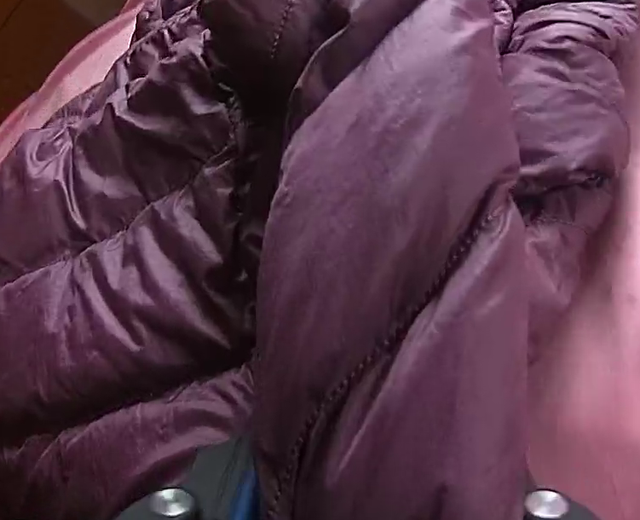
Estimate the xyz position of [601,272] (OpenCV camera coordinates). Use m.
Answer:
(0.091, 0.004, 0.151)

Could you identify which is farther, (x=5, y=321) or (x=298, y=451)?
(x=5, y=321)

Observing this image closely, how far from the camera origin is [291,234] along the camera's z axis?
94 mm

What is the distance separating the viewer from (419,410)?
0.074 meters

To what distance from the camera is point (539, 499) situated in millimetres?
76

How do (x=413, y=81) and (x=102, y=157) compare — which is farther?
(x=102, y=157)

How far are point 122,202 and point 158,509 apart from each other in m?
0.158

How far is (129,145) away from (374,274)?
165 mm

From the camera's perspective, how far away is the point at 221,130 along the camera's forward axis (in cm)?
19.8

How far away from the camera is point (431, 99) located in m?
0.090

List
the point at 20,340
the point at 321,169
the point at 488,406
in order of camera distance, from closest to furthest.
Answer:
the point at 488,406
the point at 321,169
the point at 20,340

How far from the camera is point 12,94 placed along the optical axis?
4.211ft

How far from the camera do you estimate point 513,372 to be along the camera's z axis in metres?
0.077

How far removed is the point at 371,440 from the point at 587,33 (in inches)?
5.65

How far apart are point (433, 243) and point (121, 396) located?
13.5 centimetres

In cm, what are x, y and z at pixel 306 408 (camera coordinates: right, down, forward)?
(-0.2, 2.5, 8.5)

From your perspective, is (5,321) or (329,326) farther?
(5,321)

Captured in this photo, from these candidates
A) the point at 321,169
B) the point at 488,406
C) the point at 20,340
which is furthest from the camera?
the point at 20,340

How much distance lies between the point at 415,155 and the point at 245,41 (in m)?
0.072

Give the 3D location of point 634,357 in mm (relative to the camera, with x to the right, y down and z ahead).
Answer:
(94, 29, 133)

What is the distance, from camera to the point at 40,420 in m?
0.180

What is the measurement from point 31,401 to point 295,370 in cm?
14.8

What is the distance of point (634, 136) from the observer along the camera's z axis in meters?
0.163
